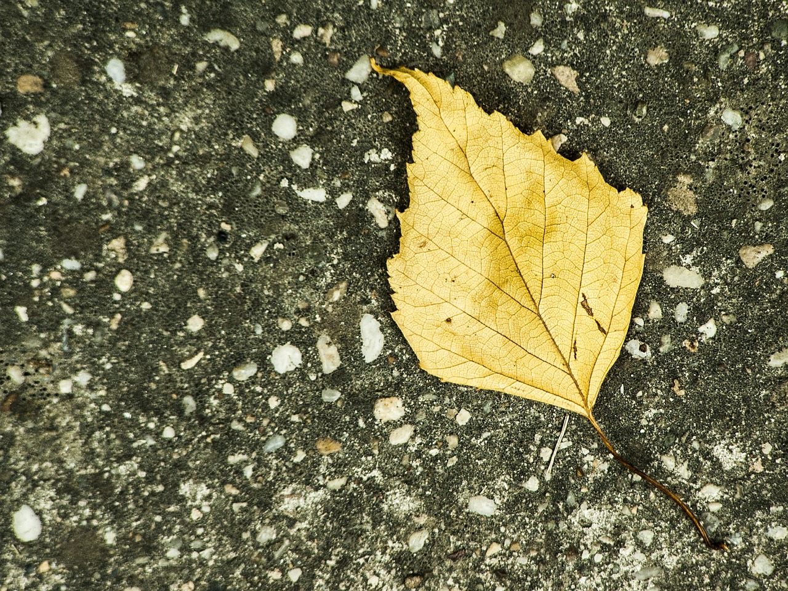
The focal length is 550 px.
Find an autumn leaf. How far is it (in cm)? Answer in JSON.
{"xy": [514, 258], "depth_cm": 7.0}
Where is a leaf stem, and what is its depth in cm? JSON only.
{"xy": [660, 487], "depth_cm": 7.9}
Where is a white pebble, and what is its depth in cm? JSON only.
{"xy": [370, 338], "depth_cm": 7.8}
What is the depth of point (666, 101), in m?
0.08
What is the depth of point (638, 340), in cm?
8.1
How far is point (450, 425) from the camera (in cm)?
8.0
